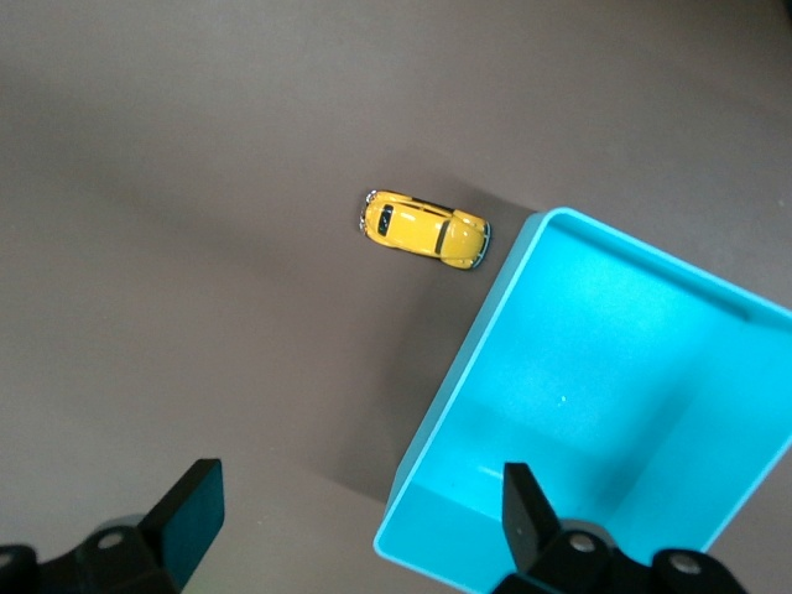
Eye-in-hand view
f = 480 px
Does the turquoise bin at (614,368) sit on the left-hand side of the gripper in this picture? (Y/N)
N
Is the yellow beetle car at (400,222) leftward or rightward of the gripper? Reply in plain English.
Horizontally, the yellow beetle car at (400,222) is offset from the gripper to the right.
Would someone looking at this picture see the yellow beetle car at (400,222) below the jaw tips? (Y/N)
N.
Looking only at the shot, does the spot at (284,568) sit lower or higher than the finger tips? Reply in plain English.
The spot at (284,568) is lower in the shot.
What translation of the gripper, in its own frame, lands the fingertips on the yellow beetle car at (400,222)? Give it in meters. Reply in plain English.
Using the gripper's own axes, the move from the fingertips to the yellow beetle car at (400,222) is 0.014 m to the right, 0.096 m up and 0.249 m forward.
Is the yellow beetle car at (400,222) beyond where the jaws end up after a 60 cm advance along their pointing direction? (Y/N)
N
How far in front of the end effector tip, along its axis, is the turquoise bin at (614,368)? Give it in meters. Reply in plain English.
Measured along the approach axis, the fingertips are short of the turquoise bin at (614,368) by 0.276 m.
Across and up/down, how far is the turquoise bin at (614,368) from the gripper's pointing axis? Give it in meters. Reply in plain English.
To center the turquoise bin at (614,368) on the tool axis, the gripper moves 0.214 m to the right and 0.037 m down.
